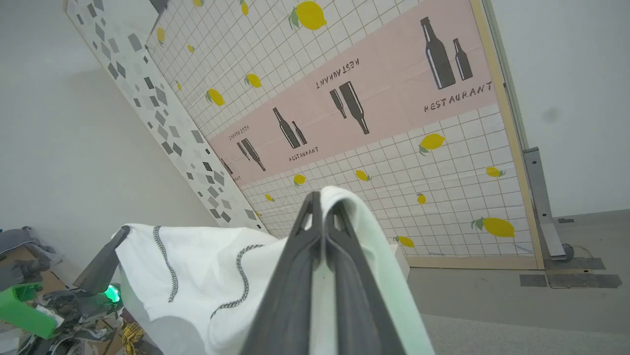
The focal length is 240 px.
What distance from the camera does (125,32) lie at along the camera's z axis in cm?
119.4

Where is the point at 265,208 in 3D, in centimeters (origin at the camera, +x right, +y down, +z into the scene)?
(-29.1, 18.7, 139.1)

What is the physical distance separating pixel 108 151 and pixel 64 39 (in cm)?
69.5

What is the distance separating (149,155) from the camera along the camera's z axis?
160.9 centimetres

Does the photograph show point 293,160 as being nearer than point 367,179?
No

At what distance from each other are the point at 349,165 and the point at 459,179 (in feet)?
1.246

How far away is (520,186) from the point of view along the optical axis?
69.5 cm

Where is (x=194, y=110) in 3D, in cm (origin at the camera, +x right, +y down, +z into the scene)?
(-62.6, -34.1, 124.2)

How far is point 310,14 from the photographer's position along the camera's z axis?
0.734 metres

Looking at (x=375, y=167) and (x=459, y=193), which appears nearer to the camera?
(x=459, y=193)

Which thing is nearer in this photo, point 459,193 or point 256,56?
point 459,193

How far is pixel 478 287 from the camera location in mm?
858

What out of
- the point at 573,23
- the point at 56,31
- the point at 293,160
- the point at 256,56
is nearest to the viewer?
the point at 573,23

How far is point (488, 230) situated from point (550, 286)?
241 mm

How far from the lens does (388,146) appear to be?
836 millimetres

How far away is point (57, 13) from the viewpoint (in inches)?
51.59

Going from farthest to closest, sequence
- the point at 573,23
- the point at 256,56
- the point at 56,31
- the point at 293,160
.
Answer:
the point at 56,31
the point at 293,160
the point at 256,56
the point at 573,23

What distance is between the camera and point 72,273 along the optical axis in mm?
1375

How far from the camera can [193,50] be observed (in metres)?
1.033

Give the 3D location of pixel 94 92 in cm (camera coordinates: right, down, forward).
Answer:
(-136.8, -51.3, 143.9)

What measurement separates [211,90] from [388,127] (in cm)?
81.3

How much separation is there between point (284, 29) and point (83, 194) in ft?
5.078

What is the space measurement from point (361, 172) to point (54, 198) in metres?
1.728
